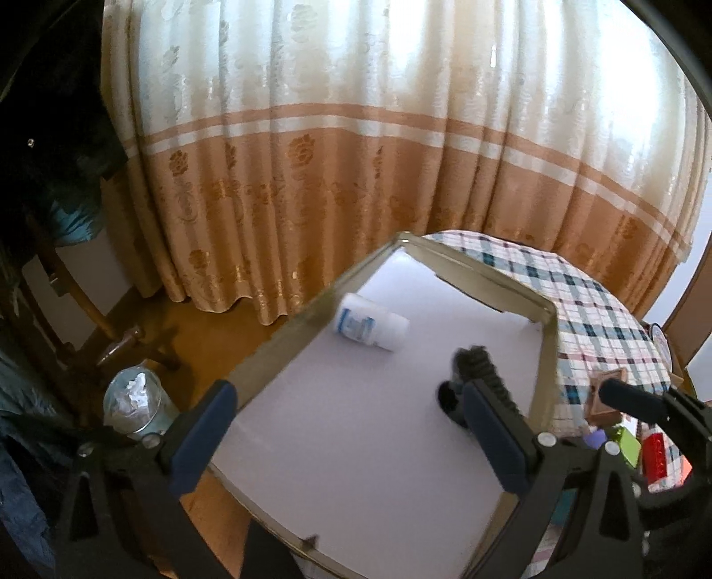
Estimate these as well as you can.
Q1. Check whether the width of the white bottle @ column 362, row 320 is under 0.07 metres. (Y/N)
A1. Y

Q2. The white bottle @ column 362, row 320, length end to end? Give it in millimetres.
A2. 61

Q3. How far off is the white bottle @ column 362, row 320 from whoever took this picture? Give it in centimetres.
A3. 21.7

